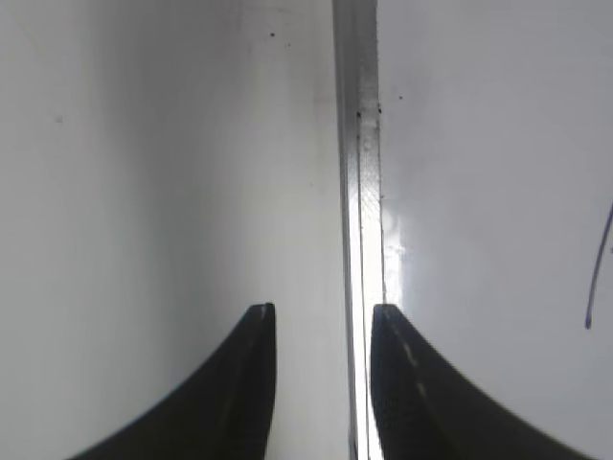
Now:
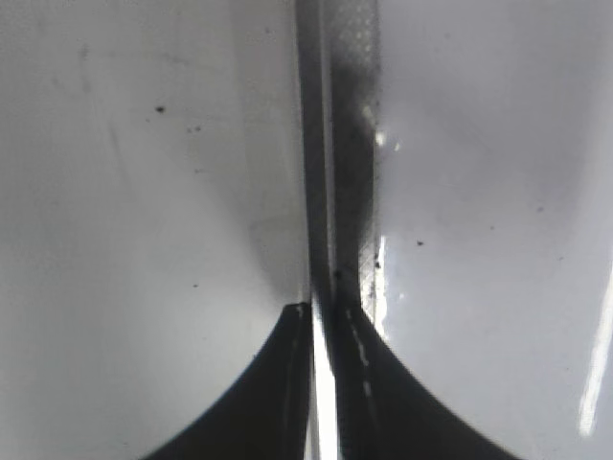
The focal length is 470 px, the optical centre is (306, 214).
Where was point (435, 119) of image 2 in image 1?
[409, 39]
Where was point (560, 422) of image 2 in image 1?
[496, 233]
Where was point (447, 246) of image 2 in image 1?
[420, 110]
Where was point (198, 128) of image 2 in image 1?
[296, 44]
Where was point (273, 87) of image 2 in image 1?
[332, 23]
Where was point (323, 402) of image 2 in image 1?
[353, 211]
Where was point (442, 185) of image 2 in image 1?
[415, 74]
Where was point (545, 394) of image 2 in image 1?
[484, 211]
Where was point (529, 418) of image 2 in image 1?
[476, 228]
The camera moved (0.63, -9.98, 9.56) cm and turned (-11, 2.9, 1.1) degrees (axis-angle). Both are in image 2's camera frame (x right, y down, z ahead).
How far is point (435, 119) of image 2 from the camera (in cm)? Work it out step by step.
In image 1: (409, 39)
Lens distortion: small
Corrected for the turn = (409, 39) rotated by (11, -2.9, -1.1) degrees = (388, -73)
Shift in y = -73 - 119 = -192 px
Pixels from centre = -73 - 214 = -287 px
Depth = (focal length * move down - pixels from centre * move ahead) / shift = (470 * (-9.98) - (-287) * 9.56) / (-192) = (-4690.6 - (-2743.72)) / (-192) = -1946.88 / (-192) = 10.1 cm
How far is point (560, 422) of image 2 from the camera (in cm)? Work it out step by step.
In image 1: (496, 233)
Lens distortion: small
Corrected for the turn = (496, 233) rotated by (11, -2.9, -1.1) degrees = (470, 139)
Shift in y = 139 - 422 = -283 px
Pixels from centre = 139 - 214 = -75 px
Depth = (focal length * move down - pixels from centre * move ahead) / shift = (470 * (-9.98) - (-75) * 9.56) / (-283) = (-4690.6 - (-717)) / (-283) = -3973.6 / (-283) = 14.0 cm
